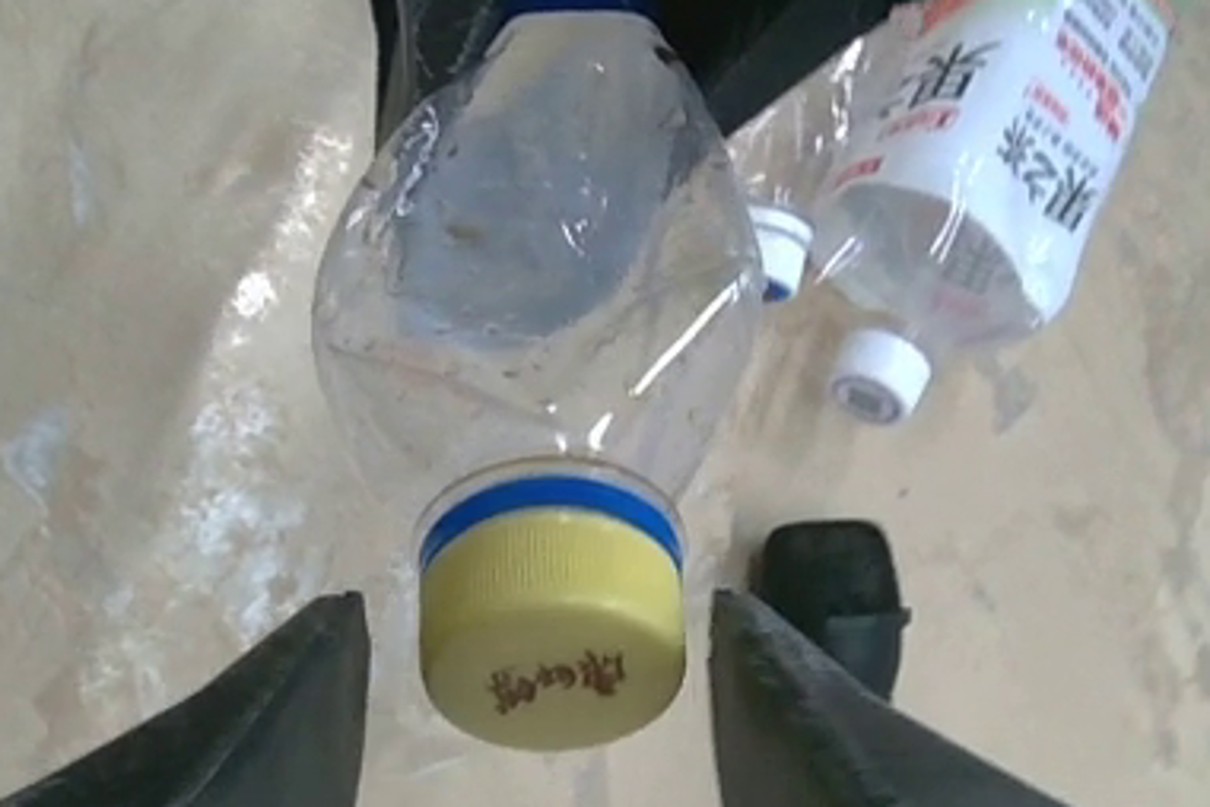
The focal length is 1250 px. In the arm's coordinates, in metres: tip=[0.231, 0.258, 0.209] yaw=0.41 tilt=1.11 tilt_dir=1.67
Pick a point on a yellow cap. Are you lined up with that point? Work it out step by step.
Yellow cap: at (551, 611)
Spot straight below the gripper: (531, 624)
Offset right in the image: about -0.008 m
Offset up in the image: about 0.001 m
Image right, in the arm's axes = (cos(yaw), sin(yaw)) = (cos(0.41), sin(0.41)) = (0.917, 0.399)
Image up, in the arm's axes = (-sin(yaw), cos(yaw)) = (-0.399, 0.917)
Move = offset right * image right + offset up * image up = -0.008 * (0.917, 0.399) + 0.001 * (-0.399, 0.917) = (-0.008, -0.002) m
Target = tip + move = (0.231, 0.258) + (-0.008, -0.002) = (0.223, 0.256) m
Length of the move = sqrt((-0.008)^2 + (-0.002)^2) = 0.008 m
Lined up (within 0.02 m)? 0.008 < 0.02, so yes
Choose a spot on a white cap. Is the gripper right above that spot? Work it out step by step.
White cap: at (881, 373)
Spot straight below the gripper: (531, 624)
Offset right in the image: about 0.215 m
Offset up in the image: about 0.084 m
Image right, in the arm's axes = (cos(yaw), sin(yaw)) = (cos(0.41), sin(0.41)) = (0.917, 0.399)
Image up, in the arm's axes = (-sin(yaw), cos(yaw)) = (-0.399, 0.917)
Move = offset right * image right + offset up * image up = 0.215 * (0.917, 0.399) + 0.084 * (-0.399, 0.917) = (0.164, 0.163) m
Target = tip + move = (0.231, 0.258) + (0.164, 0.163) = (0.395, 0.421) m
Length of the move = sqrt(0.164^2 + 0.163^2) = 0.231 m
Lined up (within 0.02 m)? 0.231 >= 0.02, so no
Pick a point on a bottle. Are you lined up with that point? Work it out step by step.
Bottle: at (535, 297)
Spot straight below the gripper: (531, 624)
Offset right in the image: about 0.000 m
Offset up in the image: about 0.040 m
Image right, in the arm's axes = (cos(yaw), sin(yaw)) = (cos(0.41), sin(0.41)) = (0.917, 0.399)
Image up, in the arm's axes = (-sin(yaw), cos(yaw)) = (-0.399, 0.917)
Move = offset right * image right + offset up * image up = 0.000 * (0.917, 0.399) + 0.040 * (-0.399, 0.917) = (-0.016, 0.037) m
Target = tip + move = (0.231, 0.258) + (-0.016, 0.037) = (0.215, 0.295) m
Length of the move = sqrt((-0.016)^2 + 0.037^2) = 0.040 m
Lined up (within 0.02 m)? 0.040 >= 0.02, so no
